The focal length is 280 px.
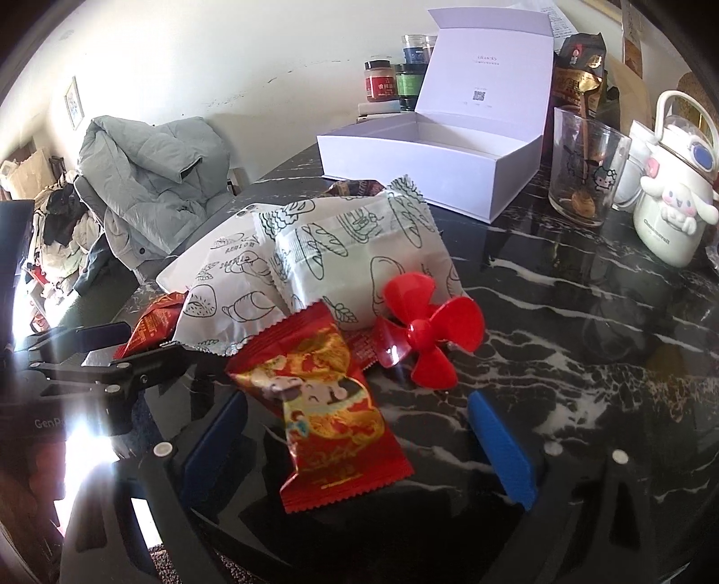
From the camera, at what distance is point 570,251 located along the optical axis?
177 millimetres

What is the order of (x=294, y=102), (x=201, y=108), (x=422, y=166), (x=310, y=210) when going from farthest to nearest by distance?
1. (x=201, y=108)
2. (x=294, y=102)
3. (x=422, y=166)
4. (x=310, y=210)

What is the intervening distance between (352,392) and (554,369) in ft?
0.355

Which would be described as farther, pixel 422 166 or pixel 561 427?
pixel 422 166

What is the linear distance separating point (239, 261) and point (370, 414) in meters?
0.102

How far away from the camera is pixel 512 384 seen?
11.8cm

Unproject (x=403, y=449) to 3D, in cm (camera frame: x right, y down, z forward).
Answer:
(2.0, 6.0, 10.8)

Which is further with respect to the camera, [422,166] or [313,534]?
[422,166]

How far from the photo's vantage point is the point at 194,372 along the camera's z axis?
5.88 inches

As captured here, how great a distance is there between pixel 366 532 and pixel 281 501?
3.9 cm

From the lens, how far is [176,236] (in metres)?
0.594

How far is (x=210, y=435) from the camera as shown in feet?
0.246

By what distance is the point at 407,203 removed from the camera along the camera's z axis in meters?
0.135

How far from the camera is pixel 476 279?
0.557 feet

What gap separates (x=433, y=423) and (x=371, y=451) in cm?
3.4

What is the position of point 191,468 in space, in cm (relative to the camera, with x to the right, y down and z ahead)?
(-4.8, 4.6, 6.0)

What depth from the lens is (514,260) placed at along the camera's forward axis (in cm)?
17.7

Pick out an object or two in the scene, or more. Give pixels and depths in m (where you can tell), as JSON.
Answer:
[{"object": "grey padded jacket", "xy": [148, 180], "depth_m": 0.552}, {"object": "white character bottle", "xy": [673, 210]}, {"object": "glass mug", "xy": [584, 166]}, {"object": "red plastic propeller", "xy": [427, 333], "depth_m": 0.115}, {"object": "worktop", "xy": [606, 351]}, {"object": "pouches", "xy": [314, 269], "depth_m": 0.124}]
